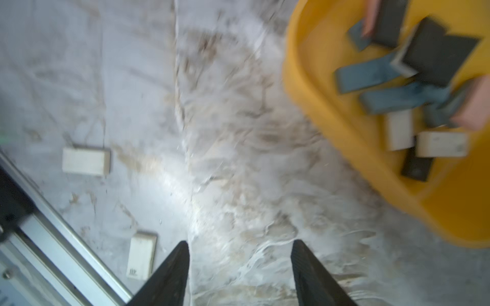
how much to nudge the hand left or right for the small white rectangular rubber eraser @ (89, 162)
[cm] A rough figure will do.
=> left by 16 cm
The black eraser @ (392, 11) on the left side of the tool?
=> no
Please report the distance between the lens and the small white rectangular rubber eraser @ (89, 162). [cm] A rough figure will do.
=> 18 cm
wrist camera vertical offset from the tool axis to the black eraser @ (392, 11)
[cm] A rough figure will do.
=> up by 13 cm
